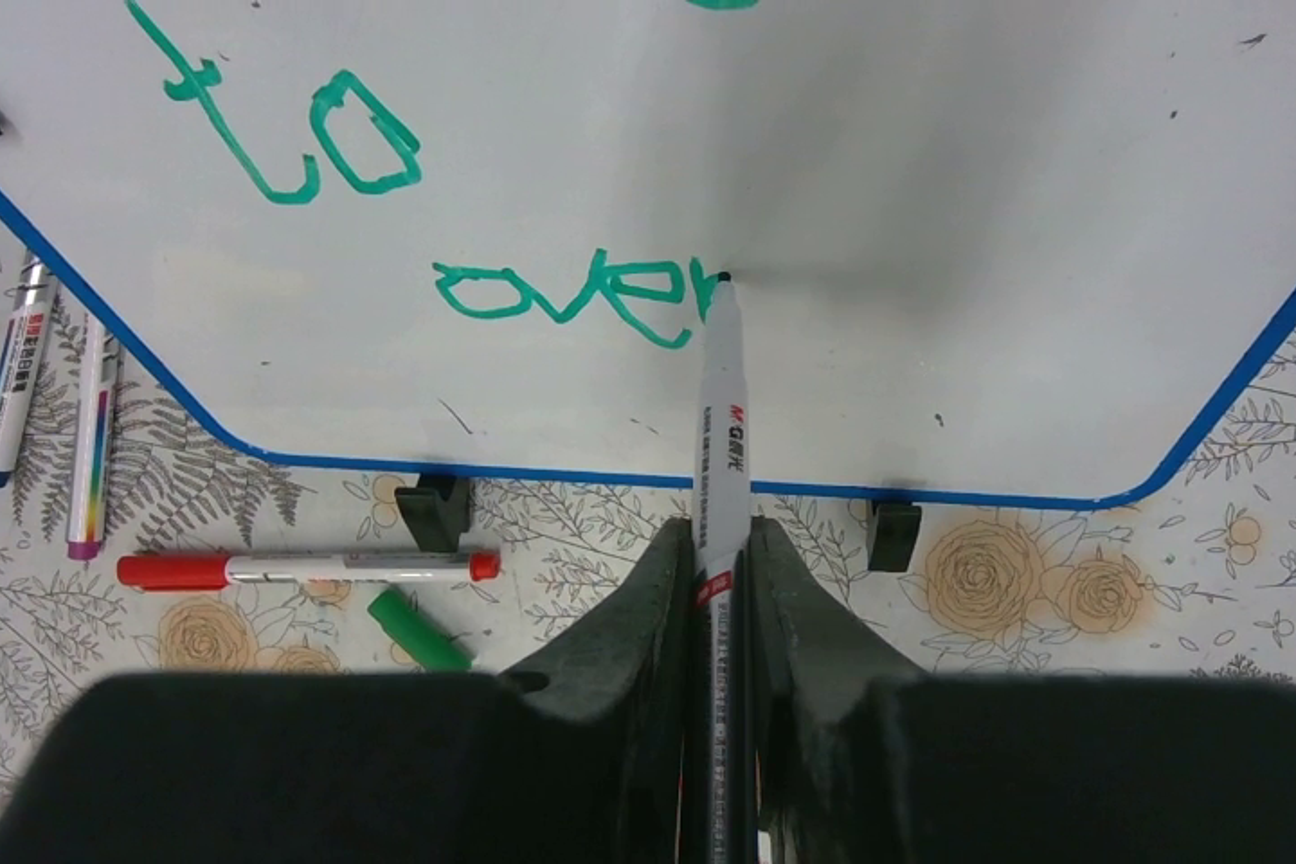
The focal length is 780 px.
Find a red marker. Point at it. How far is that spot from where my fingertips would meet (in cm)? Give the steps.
Where the fingertips would meet: at (721, 536), depth ≈ 14.9 cm
Red marker: at (148, 571), depth ≈ 28.2 cm
Ahead = object depth - fingertip depth = 28.2 - 14.9 = 13.3 cm
Right of the fingertips ≈ -21.1 cm
Down from the fingertips ≈ 3.0 cm
Straight-line distance = √(ahead² + right² + down²) = √(13.3² + (-21.1)² + 3.0²) = 25.1 cm
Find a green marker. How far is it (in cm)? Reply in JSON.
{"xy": [413, 630], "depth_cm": 28.1}
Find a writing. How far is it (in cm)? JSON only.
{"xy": [186, 90], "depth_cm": 15.0}
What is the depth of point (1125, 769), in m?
0.032
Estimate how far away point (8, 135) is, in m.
0.163
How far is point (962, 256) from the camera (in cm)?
16.8
